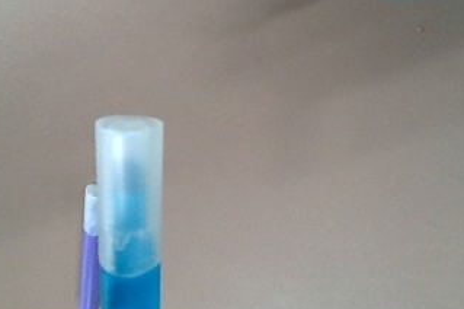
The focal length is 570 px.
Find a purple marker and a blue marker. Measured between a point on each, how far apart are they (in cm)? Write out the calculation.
Purple marker: at (89, 302), depth ≈ 44.3 cm
Blue marker: at (128, 142), depth ≈ 12.6 cm
Difference in the image plane ≈ 13.8 cm
Depth difference = 44.3 - 12.6 = 31.7 cm
Straight-line distance = sqrt(difference in the image plane^2 + depth difference^2) = sqrt(13.8^2 + 31.7^2) = 34.6 cm
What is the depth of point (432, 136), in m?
0.34
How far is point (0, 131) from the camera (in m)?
0.37
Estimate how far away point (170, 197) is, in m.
0.39
